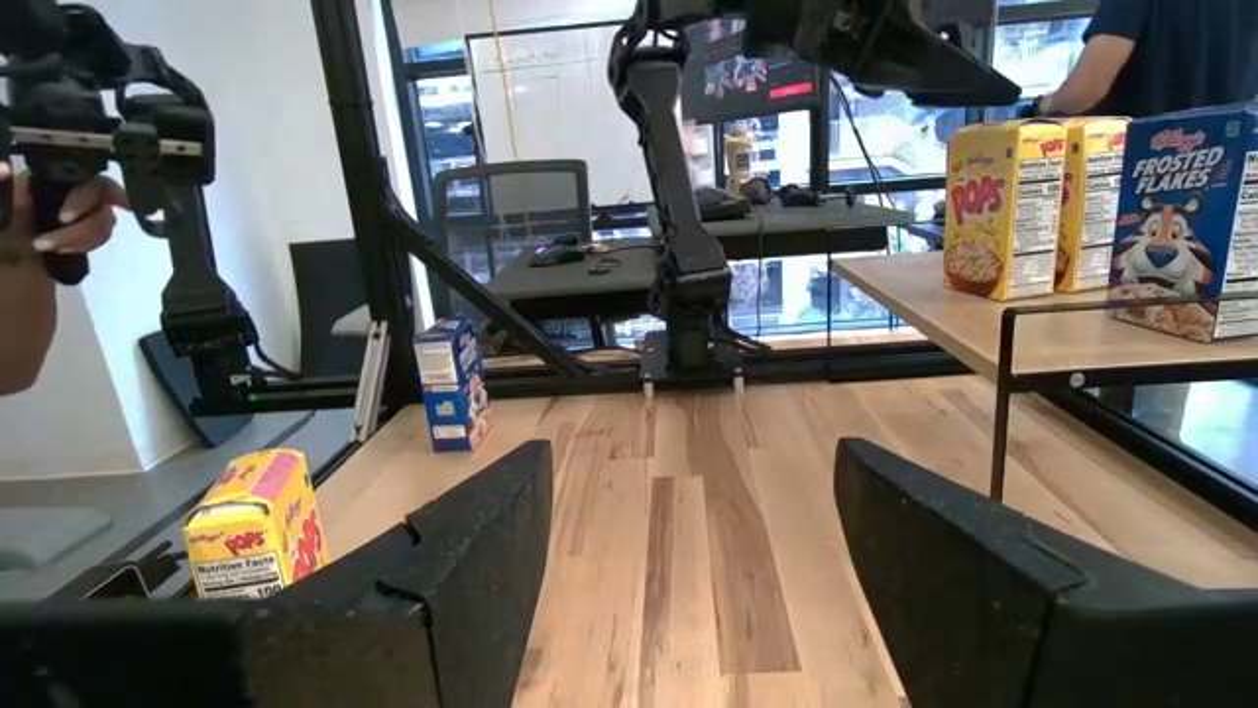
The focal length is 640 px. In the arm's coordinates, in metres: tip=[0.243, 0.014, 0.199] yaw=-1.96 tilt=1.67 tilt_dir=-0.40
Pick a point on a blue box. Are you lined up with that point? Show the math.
Blue box: at (1186, 235)
Spot straight below the gripper: below the image
Offset right in the image ≈ 0.293 m
Offset up in the image ≈ 0.256 m
Image right, in the arm's axes = (cos(yaw), sin(yaw)) = (cos(-1.96), sin(-1.96)) = (-0.379, -0.925)
Image up, in the arm's axes = (-sin(yaw), cos(yaw)) = (0.925, -0.379)
Move = offset right × image right + offset up × image up = 0.293 × (-0.379, -0.925) + 0.256 × (0.925, -0.379) = (0.126, -0.368) m
Target = tip + move = (0.243, 0.014) + (0.126, -0.368) = (0.369, -0.354) m
Length of the move = √(0.126² + (-0.368)²) = 0.389 m
Lined up (within 0.02 m)? 0.389 ≥ 0.02, so no
